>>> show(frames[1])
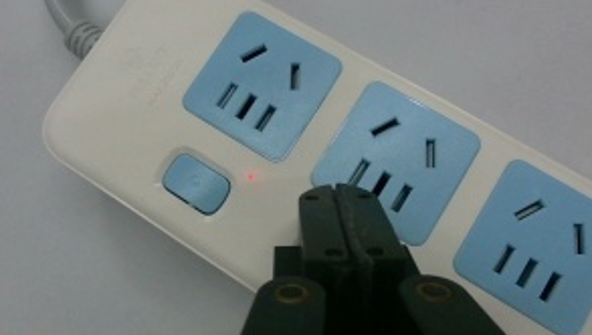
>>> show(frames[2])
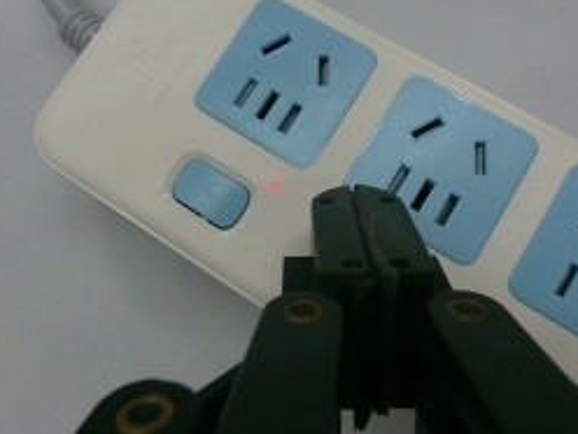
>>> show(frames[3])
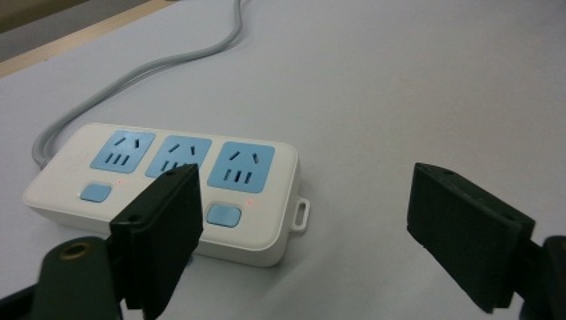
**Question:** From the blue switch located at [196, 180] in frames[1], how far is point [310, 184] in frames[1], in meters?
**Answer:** 0.030

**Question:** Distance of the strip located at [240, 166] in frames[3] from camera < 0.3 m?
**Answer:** Yes

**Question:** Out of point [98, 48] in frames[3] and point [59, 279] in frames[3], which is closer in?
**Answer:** point [59, 279] in frames[3]

